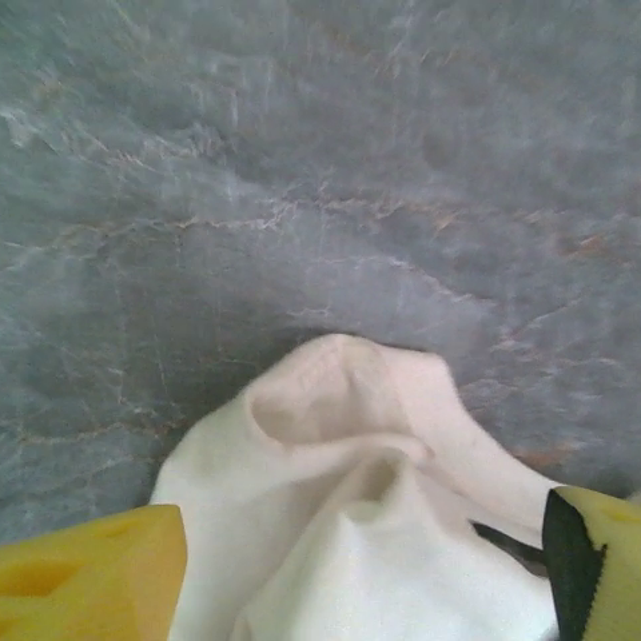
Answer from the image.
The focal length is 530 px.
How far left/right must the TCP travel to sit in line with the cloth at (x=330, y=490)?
Laterally, the cloth lies away from the gripper tips by 0.9 cm left.
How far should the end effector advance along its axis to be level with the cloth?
The approach depth from the fingertips to the cloth is about 4.1 cm.
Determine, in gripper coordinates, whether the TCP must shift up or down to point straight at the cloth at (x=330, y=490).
To aim directly at the cloth at (x=330, y=490), the end effector must shift, in its own frame, down.
